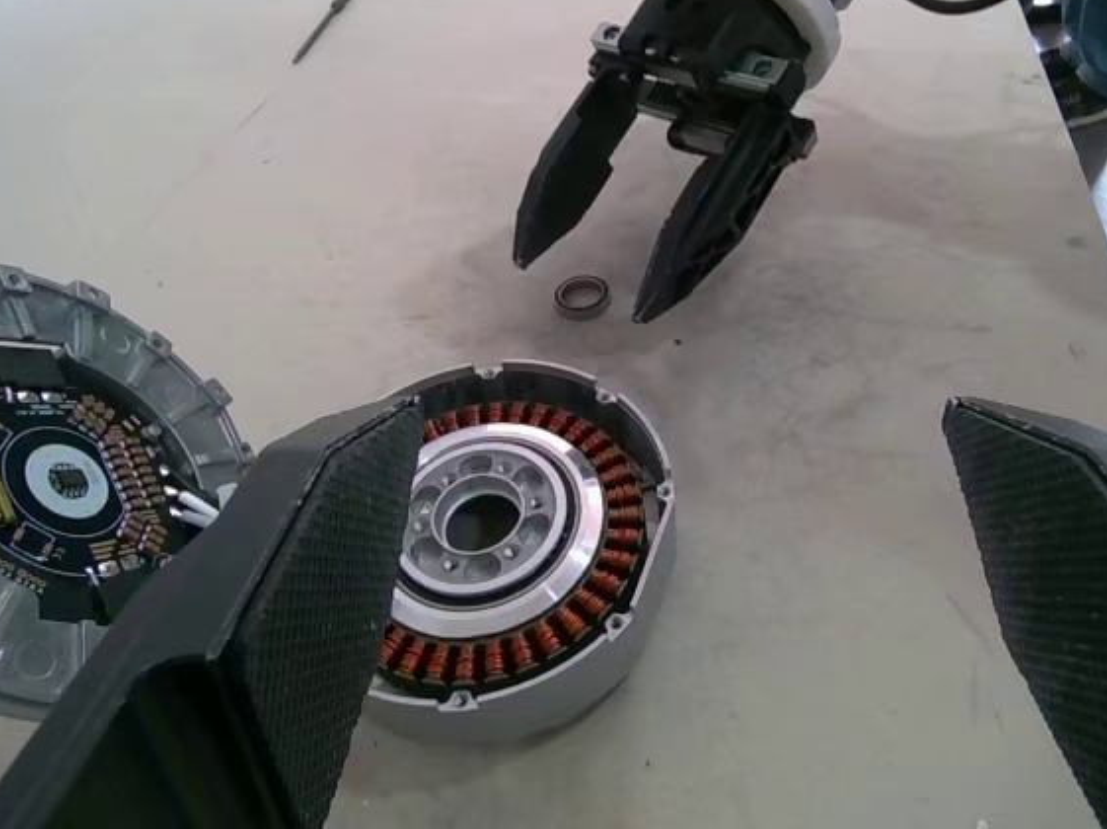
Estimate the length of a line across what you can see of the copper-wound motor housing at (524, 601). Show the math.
Physical size ~ 9.2 cm
Endpoints: (507, 738), (554, 366)
Apparent size = sqrt((554 - 507)**2 + (738 - 366)**2) = 375 px
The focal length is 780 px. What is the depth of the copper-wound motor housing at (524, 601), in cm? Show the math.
Distance = focal length * physical size / apparent size = 780 * 9.2 / 375 = 19.1 cm
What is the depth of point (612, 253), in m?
0.293
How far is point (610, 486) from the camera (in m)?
0.193
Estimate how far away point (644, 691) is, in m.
0.180
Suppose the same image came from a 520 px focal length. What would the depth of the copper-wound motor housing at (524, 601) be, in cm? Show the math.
Distance = focal length * physical size / apparent size = 520 * 9.2 / 375 = 12.8 cm
